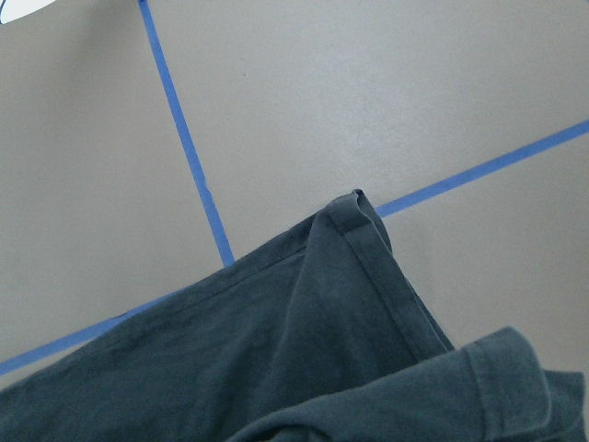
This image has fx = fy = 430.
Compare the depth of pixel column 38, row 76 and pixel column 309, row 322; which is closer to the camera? Pixel column 309, row 322.
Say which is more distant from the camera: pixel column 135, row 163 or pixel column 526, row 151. Pixel column 135, row 163.
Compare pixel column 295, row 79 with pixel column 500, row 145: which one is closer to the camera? Pixel column 500, row 145.
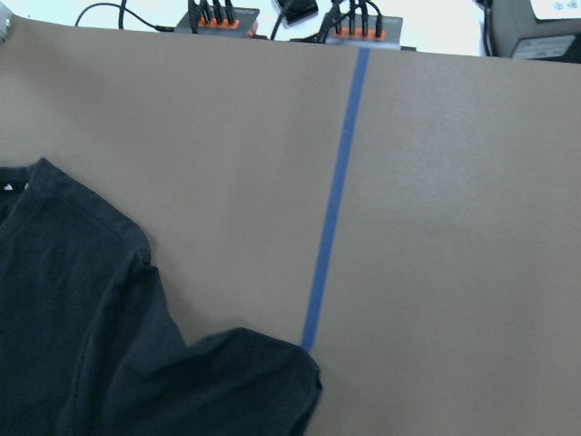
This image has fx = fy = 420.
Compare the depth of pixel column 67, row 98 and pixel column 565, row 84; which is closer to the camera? Pixel column 565, row 84.
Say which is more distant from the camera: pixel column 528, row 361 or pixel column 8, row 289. Pixel column 8, row 289.
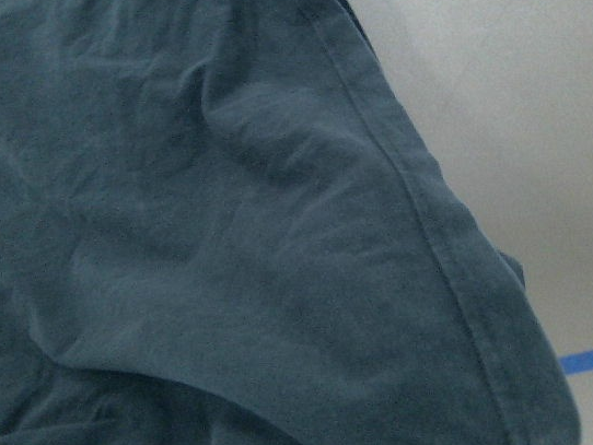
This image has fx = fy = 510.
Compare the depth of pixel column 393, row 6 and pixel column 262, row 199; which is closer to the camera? Pixel column 262, row 199.
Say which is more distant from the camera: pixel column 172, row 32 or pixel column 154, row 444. Pixel column 172, row 32.
